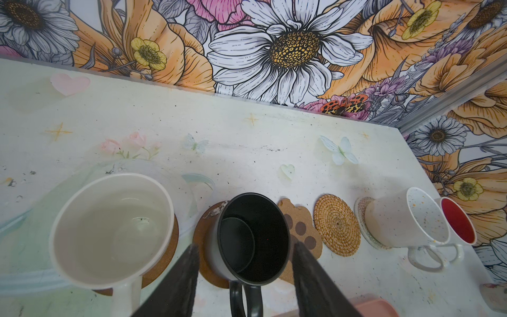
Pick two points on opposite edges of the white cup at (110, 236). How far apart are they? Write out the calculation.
Physical size: about 8.0 cm
Edges: (59, 212), (158, 259)
Size in pixels = sqrt((158 - 59)^2 + (259 - 212)^2) = 110 px
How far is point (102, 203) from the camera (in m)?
0.169
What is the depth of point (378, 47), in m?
0.394
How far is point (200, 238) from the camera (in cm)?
25.0
